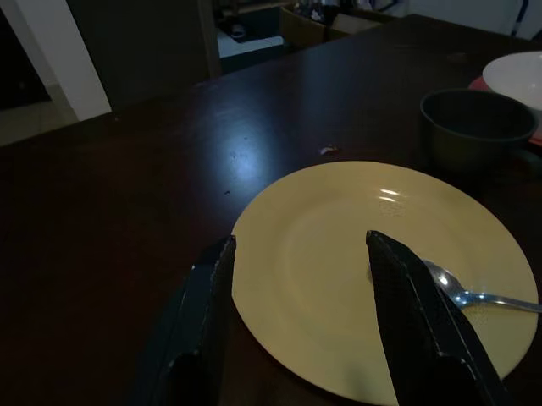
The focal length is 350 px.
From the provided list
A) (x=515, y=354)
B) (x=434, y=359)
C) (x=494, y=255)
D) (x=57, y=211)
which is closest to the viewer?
(x=434, y=359)

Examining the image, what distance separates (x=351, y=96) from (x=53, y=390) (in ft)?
1.433

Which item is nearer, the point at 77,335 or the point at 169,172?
the point at 77,335

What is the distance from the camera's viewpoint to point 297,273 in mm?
248

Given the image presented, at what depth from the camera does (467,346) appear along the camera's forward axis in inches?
2.64

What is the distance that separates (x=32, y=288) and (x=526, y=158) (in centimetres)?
45.0

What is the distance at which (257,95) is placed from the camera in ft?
1.566

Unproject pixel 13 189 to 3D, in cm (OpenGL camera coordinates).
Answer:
(-26.2, 1.3, -34.4)

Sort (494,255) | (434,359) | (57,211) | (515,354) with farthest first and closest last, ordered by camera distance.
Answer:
(57,211) → (494,255) → (515,354) → (434,359)

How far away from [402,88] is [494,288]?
0.334m

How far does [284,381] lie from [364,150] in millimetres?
253

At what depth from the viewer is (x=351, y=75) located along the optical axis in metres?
0.514

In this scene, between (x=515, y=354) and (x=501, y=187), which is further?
(x=501, y=187)

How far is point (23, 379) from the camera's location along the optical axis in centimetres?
20.8

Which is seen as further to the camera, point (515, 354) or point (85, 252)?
point (85, 252)

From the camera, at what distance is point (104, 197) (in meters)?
0.330

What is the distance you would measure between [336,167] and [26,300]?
27.4cm

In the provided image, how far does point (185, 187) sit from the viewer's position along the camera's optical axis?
33.8 centimetres

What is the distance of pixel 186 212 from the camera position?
0.311 m

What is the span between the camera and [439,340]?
68mm

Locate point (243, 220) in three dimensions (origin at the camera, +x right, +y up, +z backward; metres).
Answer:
(-0.024, -0.015, -0.277)

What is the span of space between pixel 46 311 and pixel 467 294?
28.8 cm

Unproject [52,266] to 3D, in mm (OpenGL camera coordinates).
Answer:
(-175, -51, -270)
